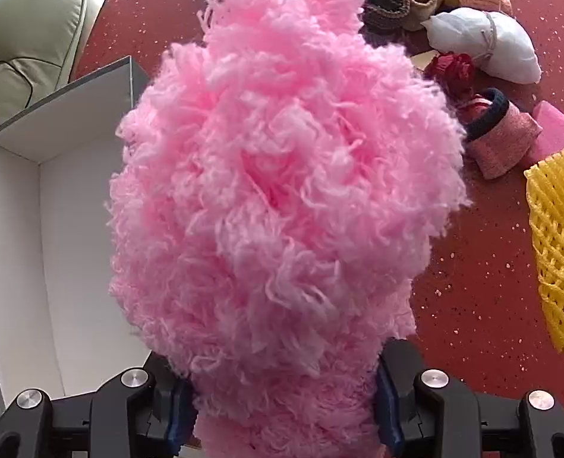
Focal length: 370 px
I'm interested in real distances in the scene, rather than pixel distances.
How far from the point at column 108, row 333 is the point at column 27, row 313? Tell me briefly. -> About 3.9in apart.
Guess how far the point at column 530, row 291 is from the lens. Tell me briefly. -> Approximately 11.1in.
How far does the point at column 520, row 200 sit from the point at column 530, row 291? Answer in a sentence. -> That's roughly 3.4in.
How much farther from the viewer is the point at column 435, row 306 than the point at column 226, row 92? Tell me briefly. -> Around 8.8in, I think.
